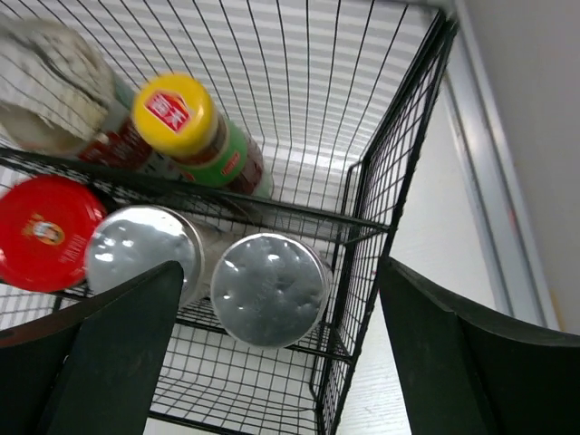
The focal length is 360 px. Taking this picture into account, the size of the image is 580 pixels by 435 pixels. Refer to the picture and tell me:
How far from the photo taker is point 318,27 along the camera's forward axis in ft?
1.277

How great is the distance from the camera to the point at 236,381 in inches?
13.72

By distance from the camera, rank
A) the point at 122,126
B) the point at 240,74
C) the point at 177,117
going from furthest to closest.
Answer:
1. the point at 240,74
2. the point at 122,126
3. the point at 177,117

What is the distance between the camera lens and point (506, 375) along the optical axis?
0.198 ft

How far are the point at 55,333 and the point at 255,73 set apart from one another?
0.357 m

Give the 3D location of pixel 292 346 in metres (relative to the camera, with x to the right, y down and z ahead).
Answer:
(0.000, 0.073, 0.205)

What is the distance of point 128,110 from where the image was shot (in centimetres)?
19.7

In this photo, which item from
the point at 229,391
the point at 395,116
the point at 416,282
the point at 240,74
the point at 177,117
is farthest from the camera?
the point at 240,74

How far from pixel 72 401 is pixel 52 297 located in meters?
0.350

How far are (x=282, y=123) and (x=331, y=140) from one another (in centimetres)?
5.5

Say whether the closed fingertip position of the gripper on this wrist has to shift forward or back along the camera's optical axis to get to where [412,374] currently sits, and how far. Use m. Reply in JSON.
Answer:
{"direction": "back", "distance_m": 0.041}

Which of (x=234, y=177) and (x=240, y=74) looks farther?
(x=240, y=74)

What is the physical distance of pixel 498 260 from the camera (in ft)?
1.189

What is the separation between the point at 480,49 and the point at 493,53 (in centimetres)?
1.5

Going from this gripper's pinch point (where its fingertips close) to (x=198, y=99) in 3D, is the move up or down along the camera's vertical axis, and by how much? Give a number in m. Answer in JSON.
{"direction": "up", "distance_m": 0.068}

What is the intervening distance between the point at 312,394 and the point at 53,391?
0.312 metres

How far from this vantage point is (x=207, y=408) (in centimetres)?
34.6

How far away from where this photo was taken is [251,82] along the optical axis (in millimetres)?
381

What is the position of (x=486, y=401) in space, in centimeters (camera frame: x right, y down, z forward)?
(3.7, 3.4, 6.7)

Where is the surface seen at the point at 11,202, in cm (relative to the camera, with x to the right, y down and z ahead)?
(-15.6, -1.0, 19.7)

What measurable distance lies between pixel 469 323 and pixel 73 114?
186mm

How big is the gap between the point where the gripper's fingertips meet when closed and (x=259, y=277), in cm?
2.9

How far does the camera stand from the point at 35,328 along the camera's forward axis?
0.079 metres

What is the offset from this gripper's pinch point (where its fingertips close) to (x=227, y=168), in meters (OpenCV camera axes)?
(-0.029, -0.046, 0.039)

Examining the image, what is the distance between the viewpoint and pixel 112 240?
18.0 cm

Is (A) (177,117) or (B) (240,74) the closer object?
(A) (177,117)

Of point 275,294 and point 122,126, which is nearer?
point 275,294
